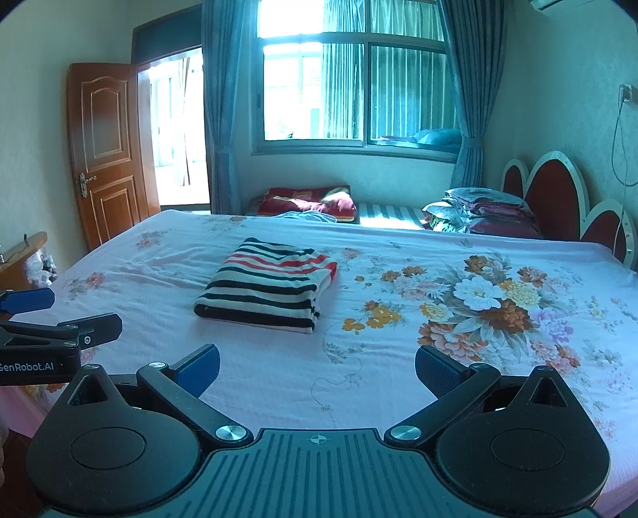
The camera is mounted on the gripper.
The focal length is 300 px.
Of the spot at (159,391) and the spot at (301,353), the more distant from the viewpoint is the spot at (301,353).
Comparing how far the spot at (282,345) and the spot at (528,130) are from the camera, the farther is the spot at (528,130).
The vector from the spot at (142,378) to the bedsheet at (399,359) has a length of 16.1 in.
The depth offset of the bedsheet at (399,359) relative to the spot at (77,351) is 12.4 in.
In camera coordinates, the spot at (463,229) has a depth of 52.0 in.
